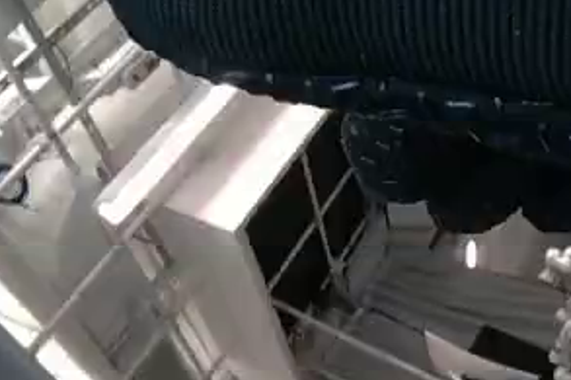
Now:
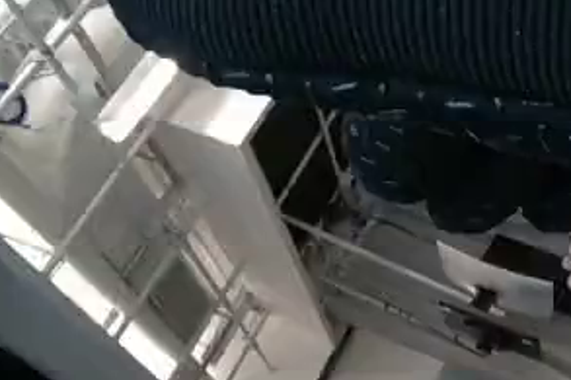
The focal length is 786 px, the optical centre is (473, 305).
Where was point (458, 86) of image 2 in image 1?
on the gripper
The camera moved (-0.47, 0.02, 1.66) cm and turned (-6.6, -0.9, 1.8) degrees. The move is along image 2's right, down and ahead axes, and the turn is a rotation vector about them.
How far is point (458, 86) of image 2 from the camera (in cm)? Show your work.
In image 1: it moves with the camera, so can't triangulate
Estimated depth ≈ 8.2 cm
